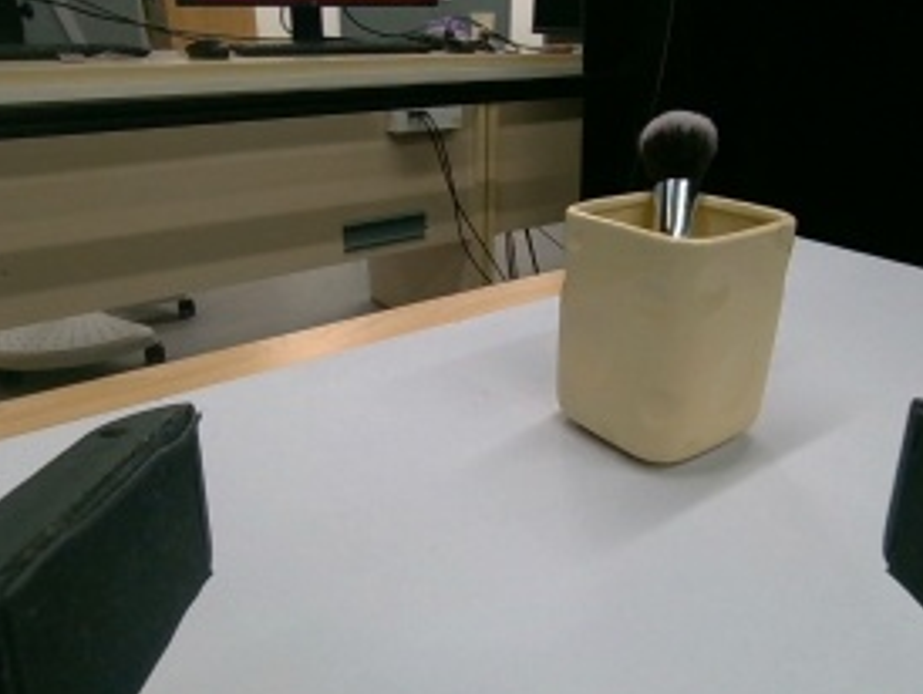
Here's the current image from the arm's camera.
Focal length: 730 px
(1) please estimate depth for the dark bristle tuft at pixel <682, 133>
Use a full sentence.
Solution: The camera sees the dark bristle tuft at pixel <682, 133> at a depth of 34.6 cm.
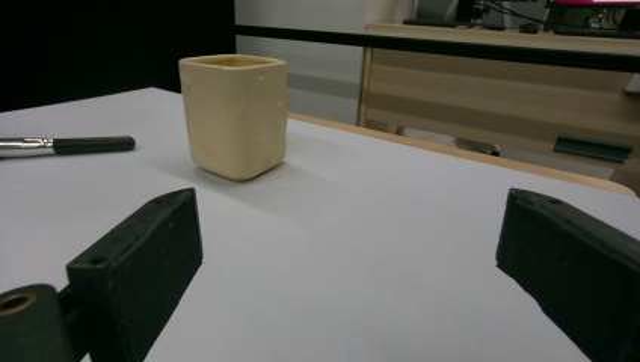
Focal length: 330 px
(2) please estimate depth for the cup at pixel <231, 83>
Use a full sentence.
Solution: The camera sees the cup at pixel <231, 83> at a depth of 27.4 cm.
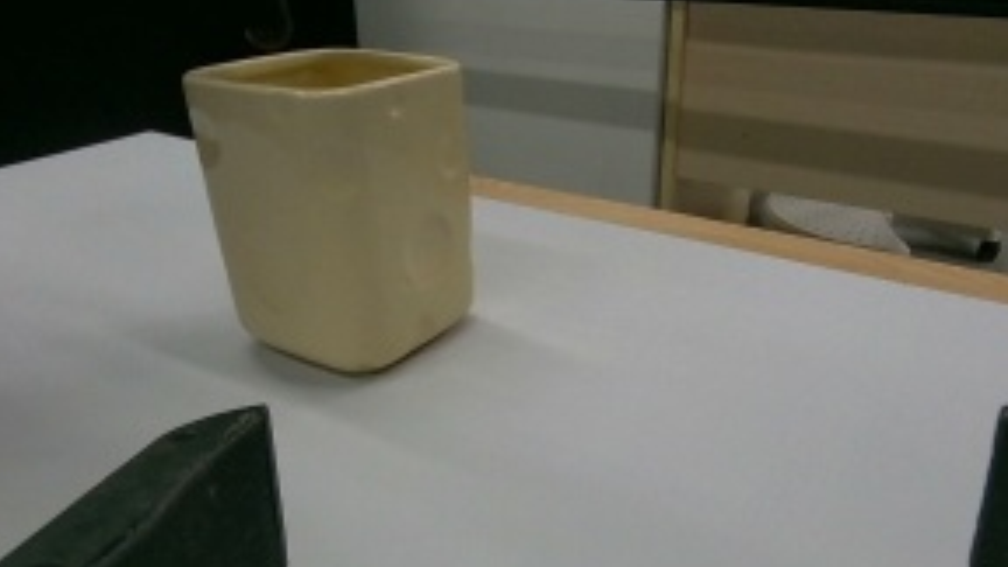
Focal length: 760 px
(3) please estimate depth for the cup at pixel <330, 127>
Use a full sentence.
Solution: The camera sees the cup at pixel <330, 127> at a depth of 24.6 cm.
